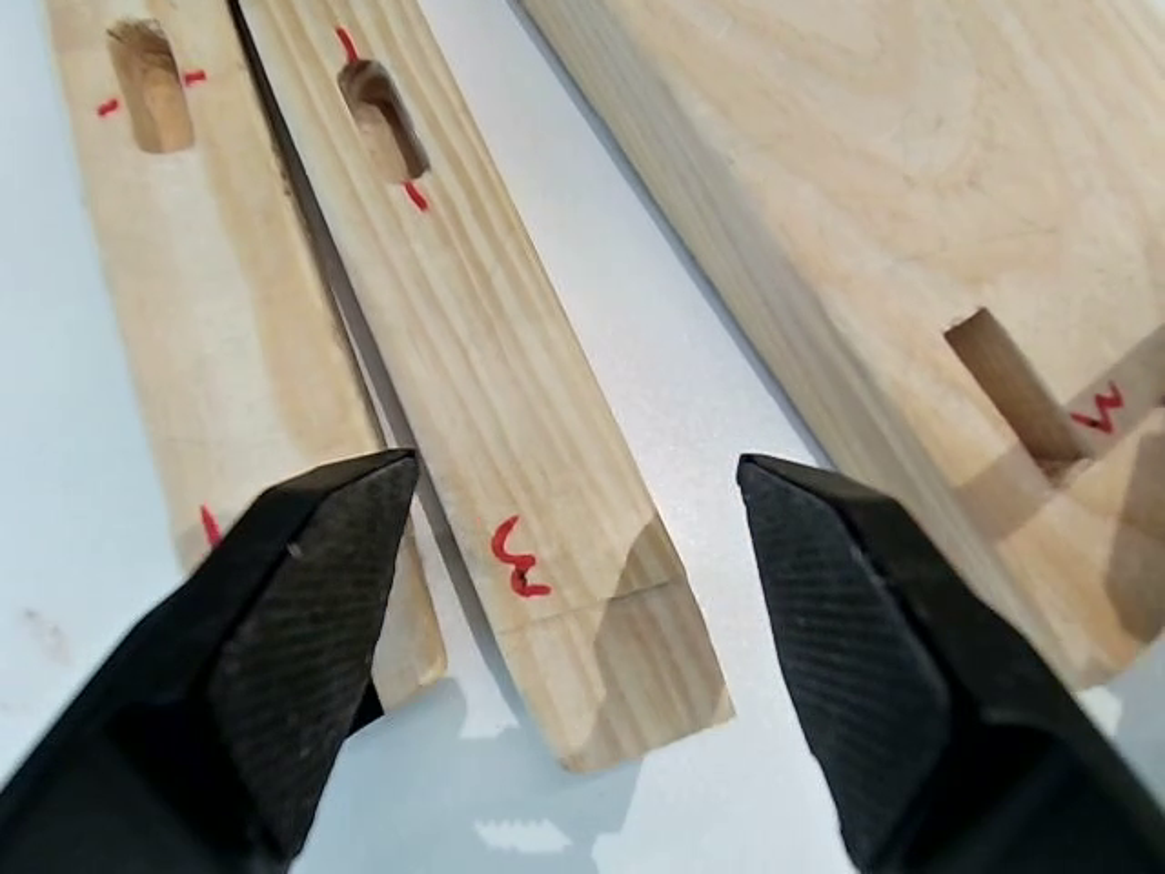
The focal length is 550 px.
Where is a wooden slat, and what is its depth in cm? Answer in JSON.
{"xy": [608, 654], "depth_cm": 10.0}
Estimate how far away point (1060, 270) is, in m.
0.117
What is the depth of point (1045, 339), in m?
0.113
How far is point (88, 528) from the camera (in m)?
0.110
